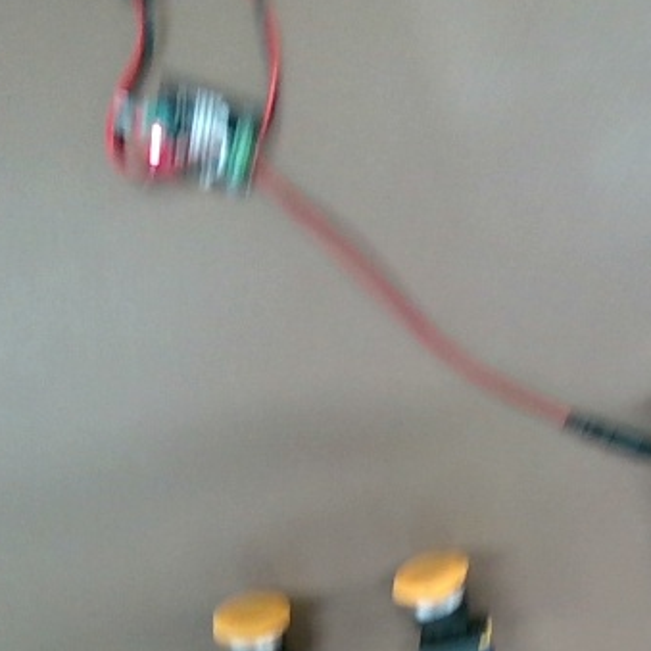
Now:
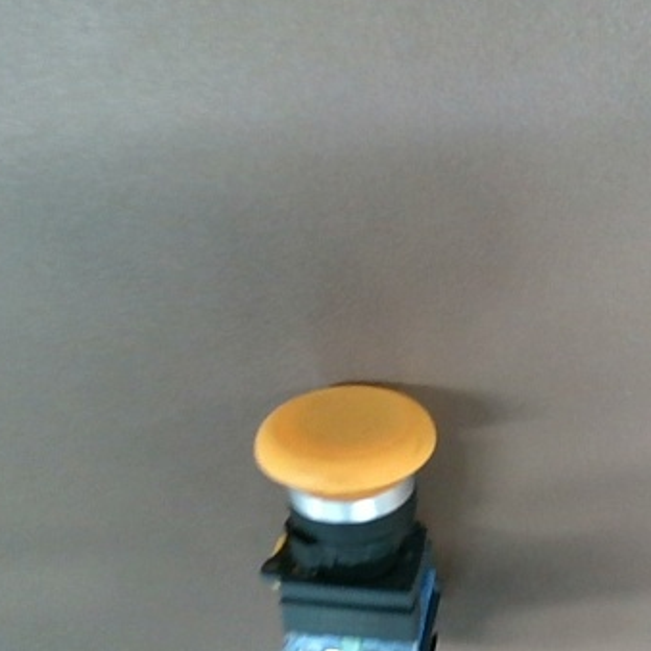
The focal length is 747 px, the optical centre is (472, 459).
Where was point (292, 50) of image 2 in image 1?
[223, 471]
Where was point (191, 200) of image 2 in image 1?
[184, 525]
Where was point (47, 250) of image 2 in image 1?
[123, 549]
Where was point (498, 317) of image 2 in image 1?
[314, 562]
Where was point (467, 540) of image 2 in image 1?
out of view
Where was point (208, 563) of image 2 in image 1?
out of view
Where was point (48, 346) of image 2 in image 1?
[120, 590]
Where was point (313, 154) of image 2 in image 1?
[233, 506]
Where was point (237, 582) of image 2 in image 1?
out of view
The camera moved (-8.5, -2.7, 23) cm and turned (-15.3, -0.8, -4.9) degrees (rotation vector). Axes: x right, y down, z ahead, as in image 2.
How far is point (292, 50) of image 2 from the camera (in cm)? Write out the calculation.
Match in image 1: (223, 471)
Lens distortion: small
Without the rotation = (223, 471) rotated by (15.3, 0.8, 4.9) degrees = (234, 246)
Shift in y = 246 - 50 = 196 px
Pixels from centre = 246 - 459 = -213 px
Depth = (focal length * move down - pixels from centre * move ahead) / shift = (747 * (-2.7) - (-213) * 23) / 196 = (-2016.9 - (-4899)) / 196 = 2882.1 / 196 = 14.7 cm
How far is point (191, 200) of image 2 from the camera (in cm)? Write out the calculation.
Match in image 1: (184, 525)
Lens distortion: small
Without the rotation = (184, 525) rotated by (15.3, 0.8, 4.9) degrees = (195, 299)
Shift in y = 299 - 200 = 99 px
Pixels from centre = 299 - 459 = -160 px
Depth = (focal length * move down - pixels from centre * move ahead) / shift = (747 * (-2.7) - (-160) * 23) / 99 = (-2016.9 - (-3680)) / 99 = 1663.1 / 99 = 16.8 cm
